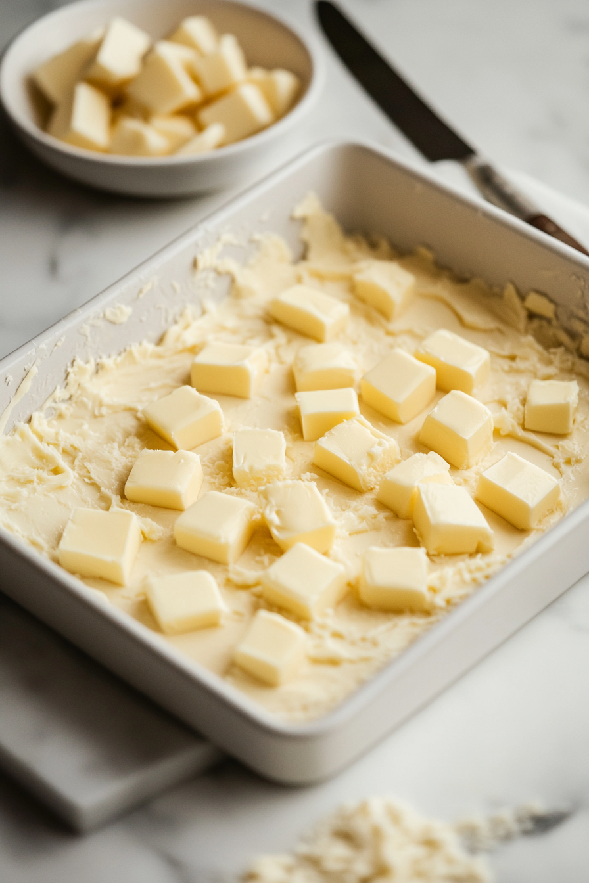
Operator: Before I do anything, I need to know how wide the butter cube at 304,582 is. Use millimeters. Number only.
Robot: 25
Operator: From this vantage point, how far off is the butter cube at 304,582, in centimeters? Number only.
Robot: 49.9
